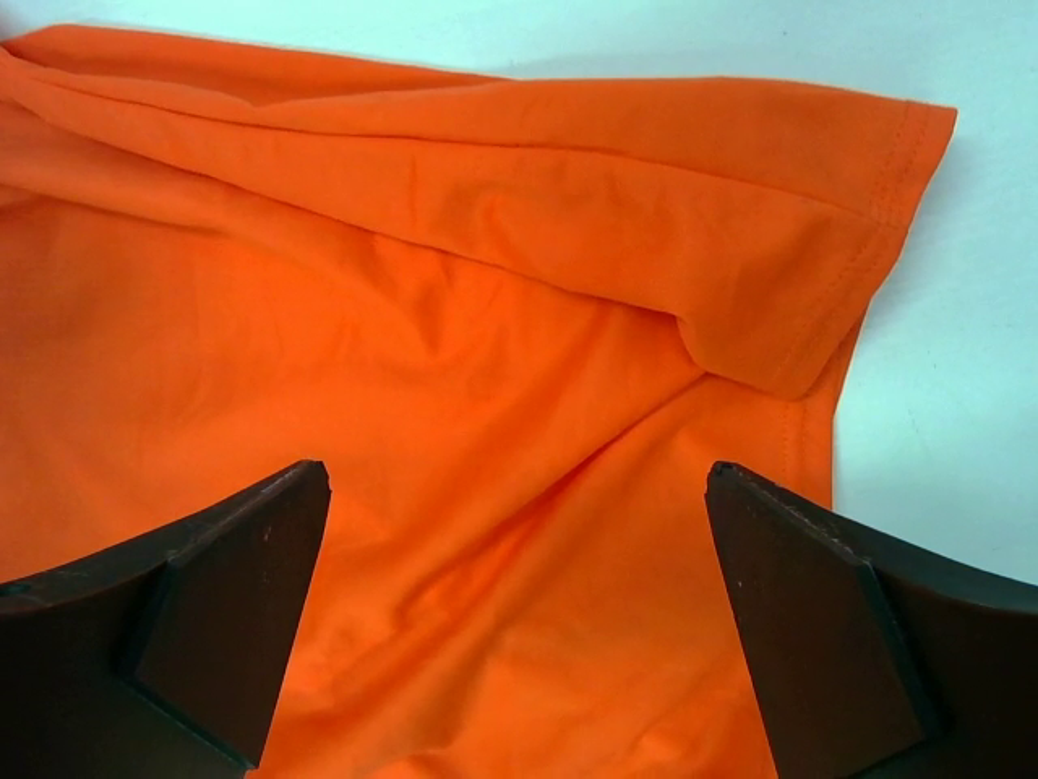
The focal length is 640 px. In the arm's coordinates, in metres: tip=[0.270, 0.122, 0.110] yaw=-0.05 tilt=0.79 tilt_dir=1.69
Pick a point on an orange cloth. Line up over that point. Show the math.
Orange cloth: at (521, 301)
Going straight down, the gripper lands at: (561, 422)
Gap right in the image ≈ -0.017 m
Gap up in the image ≈ 0.046 m
Image right, in the arm's axes = (cos(yaw), sin(yaw)) = (cos(-0.05), sin(-0.05)) = (0.999, -0.050)
Image up, in the arm's axes = (-sin(yaw), cos(yaw)) = (0.050, 0.999)
Move = gap right * image right + gap up * image up = -0.017 * (0.999, -0.050) + 0.046 * (0.050, 0.999) = (-0.015, 0.047) m
Goal = tip + move = (0.270, 0.122) + (-0.015, 0.047) = (0.255, 0.169) m
Distance to move = sqrt((-0.015)^2 + 0.047^2) = 0.049 m
Lined up before moving (within 0.02 m)? 0.049 >= 0.02, so no
